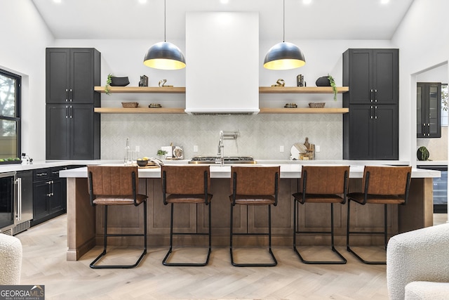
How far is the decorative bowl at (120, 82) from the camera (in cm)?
546.9
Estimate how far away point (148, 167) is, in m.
3.234
